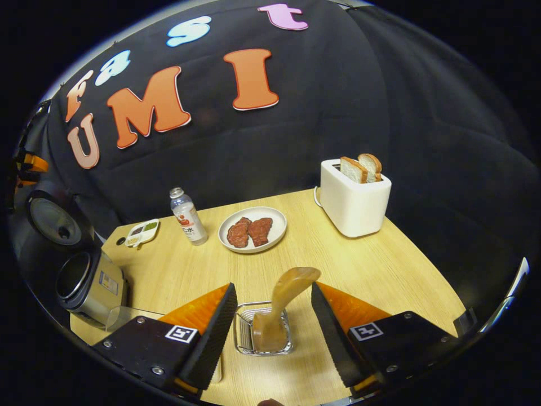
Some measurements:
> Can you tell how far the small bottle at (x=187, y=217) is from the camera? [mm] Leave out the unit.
450
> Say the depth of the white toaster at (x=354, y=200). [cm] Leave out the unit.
36.0
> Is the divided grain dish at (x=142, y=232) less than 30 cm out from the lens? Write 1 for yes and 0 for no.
0
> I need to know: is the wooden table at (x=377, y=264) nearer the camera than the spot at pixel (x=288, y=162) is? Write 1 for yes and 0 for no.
1
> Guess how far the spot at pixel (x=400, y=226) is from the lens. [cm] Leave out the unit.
70.3
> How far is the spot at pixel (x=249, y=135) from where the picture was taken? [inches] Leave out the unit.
23.3
